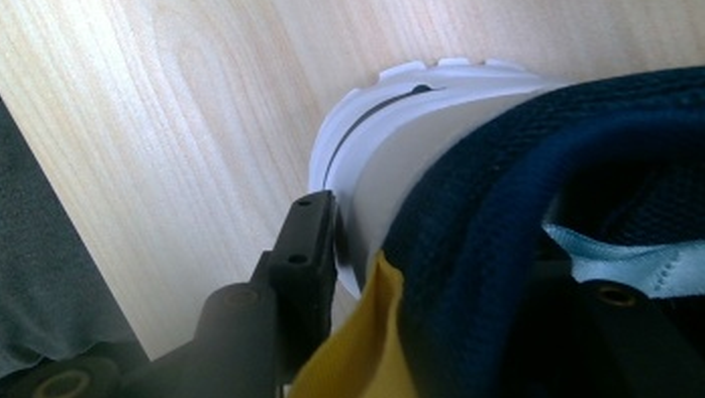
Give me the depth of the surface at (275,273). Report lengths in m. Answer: It's 0.075 m away.
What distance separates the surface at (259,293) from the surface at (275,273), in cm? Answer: 0.5 cm or so.
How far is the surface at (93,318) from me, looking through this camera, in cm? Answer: Around 30.2 cm.
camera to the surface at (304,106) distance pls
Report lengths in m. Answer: 0.149 m or so.
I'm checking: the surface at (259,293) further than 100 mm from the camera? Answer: No.
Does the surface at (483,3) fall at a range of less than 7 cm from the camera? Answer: No.
